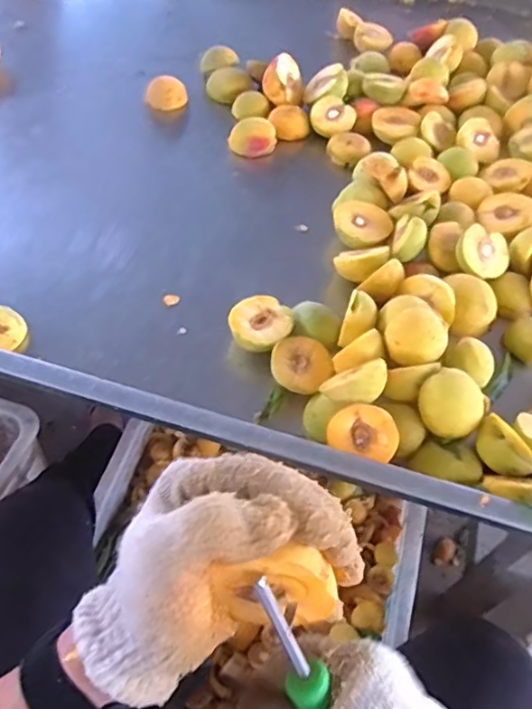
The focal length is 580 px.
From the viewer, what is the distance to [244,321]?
59.3 cm

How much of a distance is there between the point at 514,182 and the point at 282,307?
0.376 meters

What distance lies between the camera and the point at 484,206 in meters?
0.719

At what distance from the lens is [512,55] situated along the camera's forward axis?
92.8 centimetres

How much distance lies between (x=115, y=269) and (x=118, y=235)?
0.173ft

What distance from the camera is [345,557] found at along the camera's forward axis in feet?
0.915

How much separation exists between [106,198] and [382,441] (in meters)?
0.465

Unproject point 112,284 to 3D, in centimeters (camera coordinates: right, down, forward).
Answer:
(-17.2, -7.9, 65.6)

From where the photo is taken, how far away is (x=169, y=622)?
0.255 meters

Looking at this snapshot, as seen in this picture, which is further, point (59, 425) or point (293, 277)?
point (59, 425)

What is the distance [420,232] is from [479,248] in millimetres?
66

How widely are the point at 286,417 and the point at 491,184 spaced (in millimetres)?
427

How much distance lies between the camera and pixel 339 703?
0.283 meters

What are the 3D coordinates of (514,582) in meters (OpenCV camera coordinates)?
(0.269, 0.247, 0.633)

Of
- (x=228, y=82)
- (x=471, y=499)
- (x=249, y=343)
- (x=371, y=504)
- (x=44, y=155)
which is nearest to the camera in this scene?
(x=471, y=499)

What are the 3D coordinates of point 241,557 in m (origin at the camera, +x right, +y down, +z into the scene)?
(-0.011, 0.088, 0.253)

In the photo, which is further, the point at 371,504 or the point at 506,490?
the point at 371,504

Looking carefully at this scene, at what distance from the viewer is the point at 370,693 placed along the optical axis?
283 mm

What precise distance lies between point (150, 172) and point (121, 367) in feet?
1.007

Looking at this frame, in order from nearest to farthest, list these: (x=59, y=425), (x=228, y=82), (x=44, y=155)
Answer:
1. (x=44, y=155)
2. (x=228, y=82)
3. (x=59, y=425)

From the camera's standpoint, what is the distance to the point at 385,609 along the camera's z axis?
60.7cm

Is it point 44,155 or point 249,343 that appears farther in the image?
point 44,155

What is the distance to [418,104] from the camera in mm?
835
